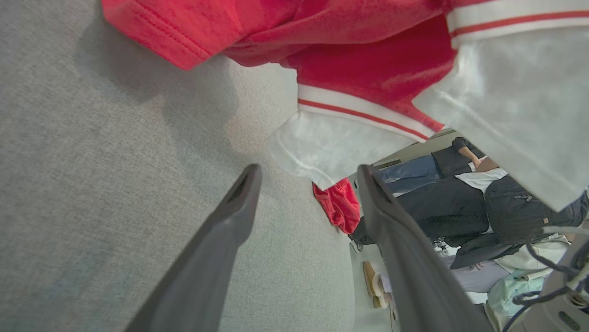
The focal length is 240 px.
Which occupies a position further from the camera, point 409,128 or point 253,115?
point 253,115

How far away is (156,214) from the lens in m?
0.159

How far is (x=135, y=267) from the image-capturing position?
0.144 m

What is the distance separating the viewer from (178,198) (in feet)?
0.574

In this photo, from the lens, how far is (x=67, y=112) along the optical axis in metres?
0.122

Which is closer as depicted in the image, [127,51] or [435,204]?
[127,51]

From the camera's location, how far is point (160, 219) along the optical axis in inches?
6.32

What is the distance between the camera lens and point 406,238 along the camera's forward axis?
2.70 inches

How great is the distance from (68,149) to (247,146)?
159 mm

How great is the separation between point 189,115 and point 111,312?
14.0cm

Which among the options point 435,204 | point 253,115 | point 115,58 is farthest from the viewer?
point 435,204

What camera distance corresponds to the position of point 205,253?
0.215 feet

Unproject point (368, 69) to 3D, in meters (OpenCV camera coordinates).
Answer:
(0.045, -0.059, 0.143)

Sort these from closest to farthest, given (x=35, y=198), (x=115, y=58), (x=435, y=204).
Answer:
(x=35, y=198) < (x=115, y=58) < (x=435, y=204)

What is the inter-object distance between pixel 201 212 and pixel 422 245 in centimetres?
16.7

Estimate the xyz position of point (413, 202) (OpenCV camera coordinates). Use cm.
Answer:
(70.2, 21.6, 138.2)

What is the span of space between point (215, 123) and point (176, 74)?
0.169ft

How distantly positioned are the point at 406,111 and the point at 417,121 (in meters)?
0.011

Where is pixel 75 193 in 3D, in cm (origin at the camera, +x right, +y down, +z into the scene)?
(-11.2, 1.4, 12.1)

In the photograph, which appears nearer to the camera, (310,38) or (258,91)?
(310,38)

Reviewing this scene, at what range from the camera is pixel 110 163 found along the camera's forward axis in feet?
0.453

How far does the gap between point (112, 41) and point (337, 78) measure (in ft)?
0.479

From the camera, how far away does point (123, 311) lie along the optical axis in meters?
0.138
